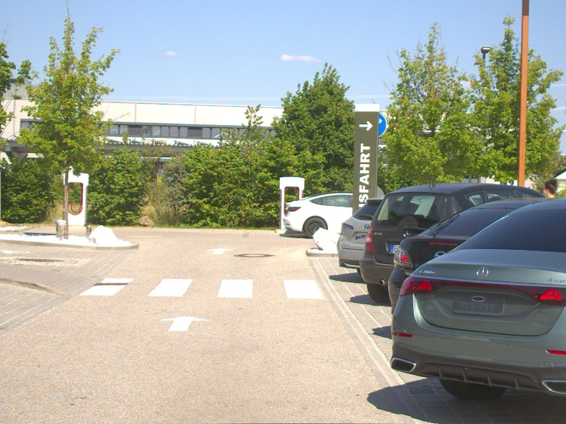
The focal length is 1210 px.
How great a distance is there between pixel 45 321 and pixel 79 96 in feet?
46.2

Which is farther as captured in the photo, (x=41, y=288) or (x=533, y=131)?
(x=533, y=131)

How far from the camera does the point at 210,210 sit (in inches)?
1643

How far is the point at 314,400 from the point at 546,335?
7.12ft

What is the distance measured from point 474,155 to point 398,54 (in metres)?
2.86

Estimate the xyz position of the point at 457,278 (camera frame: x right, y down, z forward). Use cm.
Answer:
(110, 42, 764)

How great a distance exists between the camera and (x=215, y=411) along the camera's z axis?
8386mm

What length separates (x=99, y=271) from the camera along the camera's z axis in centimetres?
2131

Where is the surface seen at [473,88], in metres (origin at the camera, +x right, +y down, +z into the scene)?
(4.21, -2.71, 26.65)

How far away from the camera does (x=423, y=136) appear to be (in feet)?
87.3

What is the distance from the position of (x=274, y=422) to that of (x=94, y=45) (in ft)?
68.9

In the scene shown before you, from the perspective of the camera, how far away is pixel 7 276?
18.7m

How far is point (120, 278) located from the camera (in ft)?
65.3

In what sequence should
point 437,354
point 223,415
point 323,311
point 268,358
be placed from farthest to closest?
point 323,311 > point 268,358 > point 223,415 > point 437,354

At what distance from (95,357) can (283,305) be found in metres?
5.13

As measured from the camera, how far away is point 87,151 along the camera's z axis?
89.7 feet

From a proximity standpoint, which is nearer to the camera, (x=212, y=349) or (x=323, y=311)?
(x=212, y=349)

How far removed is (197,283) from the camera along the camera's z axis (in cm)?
1920

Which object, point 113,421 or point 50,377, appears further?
point 50,377

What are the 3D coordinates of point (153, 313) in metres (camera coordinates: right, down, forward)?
(-1.57, 1.23, 14.74)

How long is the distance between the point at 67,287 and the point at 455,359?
11329mm

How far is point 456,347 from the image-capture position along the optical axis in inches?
296

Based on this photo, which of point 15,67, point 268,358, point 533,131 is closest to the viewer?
point 268,358
